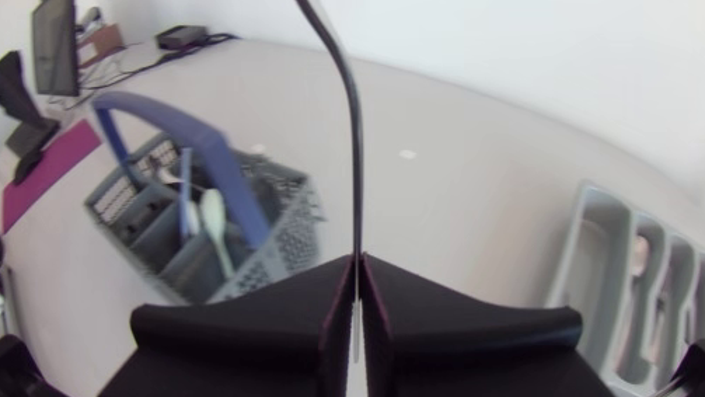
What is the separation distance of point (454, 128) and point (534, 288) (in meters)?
0.30

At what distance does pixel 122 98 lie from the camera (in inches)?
7.48

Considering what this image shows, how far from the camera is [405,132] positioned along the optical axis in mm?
506

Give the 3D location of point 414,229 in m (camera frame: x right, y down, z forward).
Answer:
(0.073, 0.037, 0.373)

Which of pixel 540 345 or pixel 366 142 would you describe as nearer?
pixel 540 345

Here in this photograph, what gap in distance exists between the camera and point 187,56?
85.7 centimetres

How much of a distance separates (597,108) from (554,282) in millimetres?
433

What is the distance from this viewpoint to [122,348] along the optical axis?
0.26 metres

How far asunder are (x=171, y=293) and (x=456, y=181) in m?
0.37

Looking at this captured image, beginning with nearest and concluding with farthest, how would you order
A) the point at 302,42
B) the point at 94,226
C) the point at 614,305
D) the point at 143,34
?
the point at 614,305 → the point at 94,226 → the point at 302,42 → the point at 143,34

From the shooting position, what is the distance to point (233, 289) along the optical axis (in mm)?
200

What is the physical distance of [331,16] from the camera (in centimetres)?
68.9

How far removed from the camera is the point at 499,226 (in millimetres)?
367

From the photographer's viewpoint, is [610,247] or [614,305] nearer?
[614,305]

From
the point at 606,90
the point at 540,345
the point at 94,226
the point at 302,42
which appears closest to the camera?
the point at 540,345

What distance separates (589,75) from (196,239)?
0.65 m

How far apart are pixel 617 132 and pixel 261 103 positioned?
0.72 m

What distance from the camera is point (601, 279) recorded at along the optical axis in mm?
289

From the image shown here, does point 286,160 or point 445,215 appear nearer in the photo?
point 445,215

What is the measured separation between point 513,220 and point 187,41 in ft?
3.50

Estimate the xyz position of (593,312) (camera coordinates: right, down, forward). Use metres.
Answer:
(0.268, 0.134, 0.266)

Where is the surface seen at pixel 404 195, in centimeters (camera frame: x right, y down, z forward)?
(6.7, -0.3, 41.1)

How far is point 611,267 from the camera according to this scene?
11.15 inches
